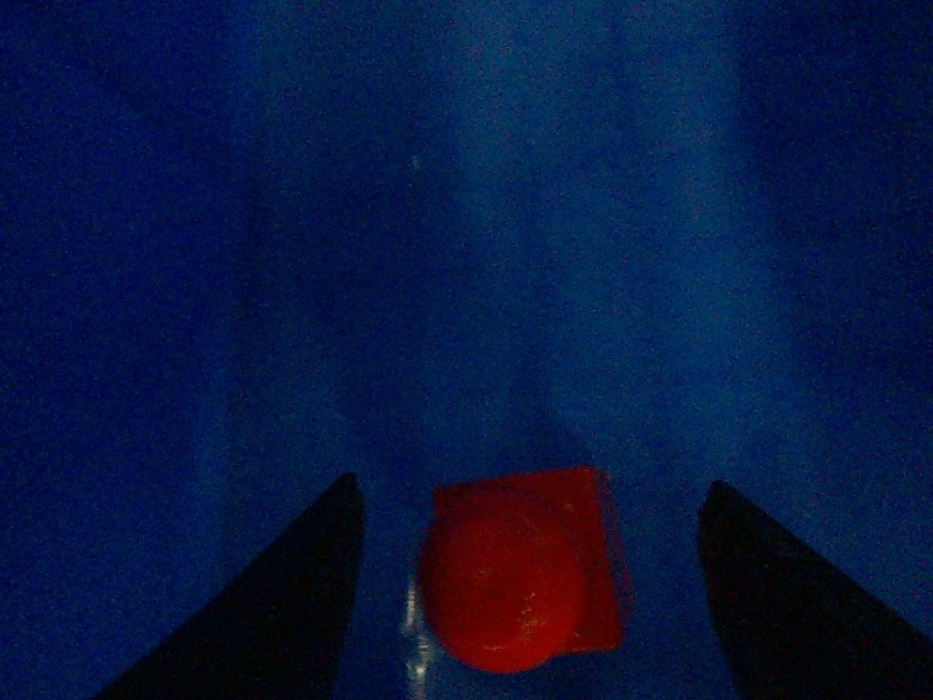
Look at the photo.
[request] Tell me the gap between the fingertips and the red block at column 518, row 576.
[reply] 0.6 in
